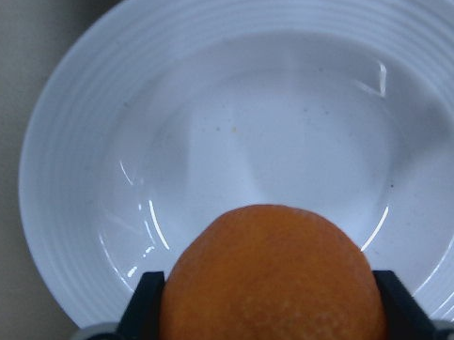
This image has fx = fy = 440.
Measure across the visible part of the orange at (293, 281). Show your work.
True span ~ 6.3 cm
Opposite edges: (167, 281), (374, 281)
Span in pixels = 374 - 167 = 207 px
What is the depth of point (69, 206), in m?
0.188
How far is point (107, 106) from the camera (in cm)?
17.2
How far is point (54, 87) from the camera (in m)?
0.165
